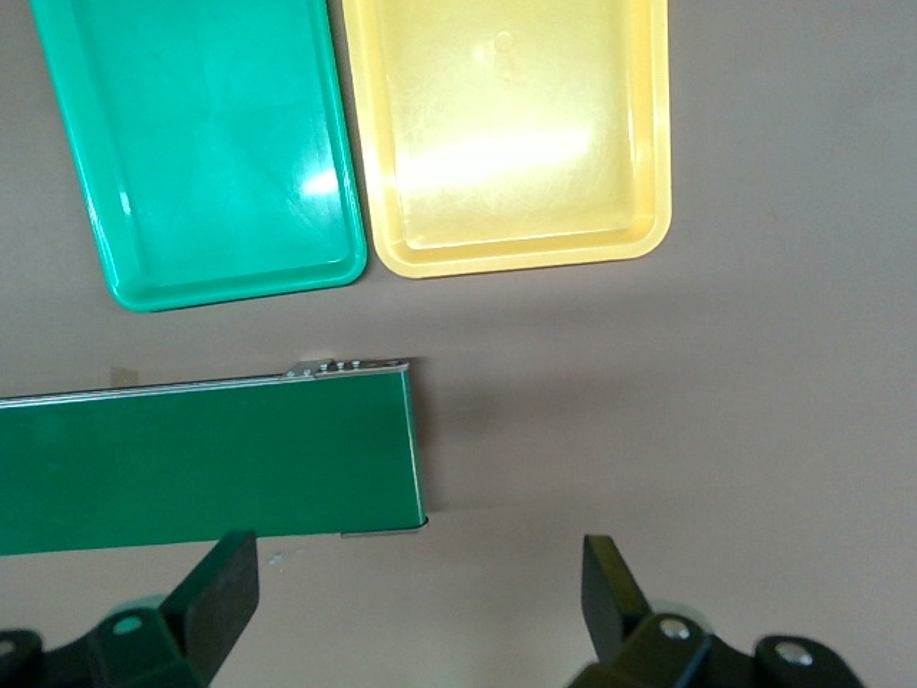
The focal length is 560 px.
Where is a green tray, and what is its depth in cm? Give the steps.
Pixel: (202, 111)
Opposite edges: (75, 161), (342, 116)
Size in the image = √((342 − 75)² + (161 − 116)²) = 271 px
True size ≈ 25.0 cm
Depth = focal length × true size ÷ size in the image = 560 × 25.0 ÷ 271 = 51.7 cm
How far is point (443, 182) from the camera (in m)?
0.513
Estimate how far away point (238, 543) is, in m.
0.139
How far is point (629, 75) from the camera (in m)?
0.483
